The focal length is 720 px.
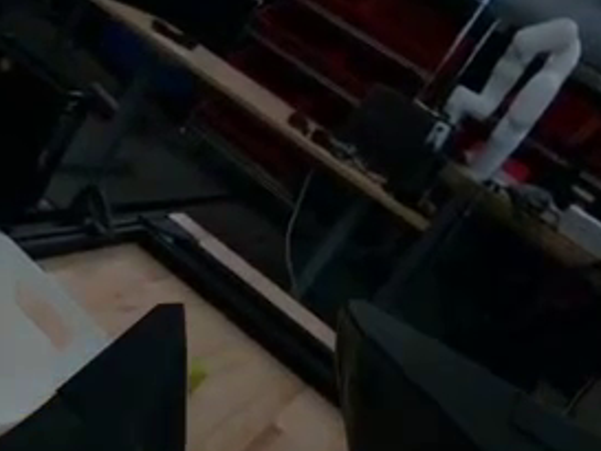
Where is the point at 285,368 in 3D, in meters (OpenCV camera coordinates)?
(-0.018, 0.150, 0.758)

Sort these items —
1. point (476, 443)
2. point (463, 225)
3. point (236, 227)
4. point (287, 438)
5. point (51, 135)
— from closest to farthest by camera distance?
point (476, 443) → point (287, 438) → point (51, 135) → point (463, 225) → point (236, 227)

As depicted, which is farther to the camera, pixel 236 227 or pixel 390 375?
pixel 236 227

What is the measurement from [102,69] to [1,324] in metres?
3.417

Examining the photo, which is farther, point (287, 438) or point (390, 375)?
point (287, 438)

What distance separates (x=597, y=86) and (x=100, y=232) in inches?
154.88

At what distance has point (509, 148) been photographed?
2622 millimetres

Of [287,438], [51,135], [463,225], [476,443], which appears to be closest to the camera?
[476,443]

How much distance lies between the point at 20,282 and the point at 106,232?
28.9 cm

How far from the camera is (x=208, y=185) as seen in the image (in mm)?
3865

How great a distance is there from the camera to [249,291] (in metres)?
0.831

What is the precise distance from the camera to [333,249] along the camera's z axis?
3.211m

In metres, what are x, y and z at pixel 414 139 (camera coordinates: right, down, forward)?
(0.440, -0.340, 2.904)

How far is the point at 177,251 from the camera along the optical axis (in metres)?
0.818

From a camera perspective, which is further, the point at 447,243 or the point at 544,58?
the point at 447,243

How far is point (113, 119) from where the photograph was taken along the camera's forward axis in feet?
11.503

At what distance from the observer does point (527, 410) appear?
2.93 inches

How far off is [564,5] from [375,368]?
4685mm

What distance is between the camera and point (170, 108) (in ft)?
12.716

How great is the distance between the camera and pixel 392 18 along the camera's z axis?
12.775 feet

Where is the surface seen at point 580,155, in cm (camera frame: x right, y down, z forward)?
(148.3, -38.2, 407.8)

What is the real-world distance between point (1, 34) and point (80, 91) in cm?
44.6

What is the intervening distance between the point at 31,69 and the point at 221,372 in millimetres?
2122
